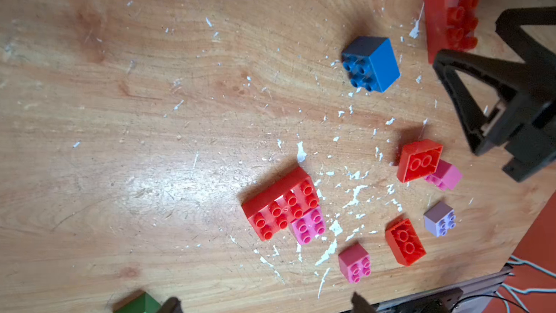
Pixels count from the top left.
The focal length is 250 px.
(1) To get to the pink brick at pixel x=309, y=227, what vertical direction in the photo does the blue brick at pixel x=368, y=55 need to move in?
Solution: down
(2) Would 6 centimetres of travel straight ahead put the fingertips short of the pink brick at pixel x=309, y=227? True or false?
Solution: True.
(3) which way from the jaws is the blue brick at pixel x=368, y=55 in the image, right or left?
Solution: right
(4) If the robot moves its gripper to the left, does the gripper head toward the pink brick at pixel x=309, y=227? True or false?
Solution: False.
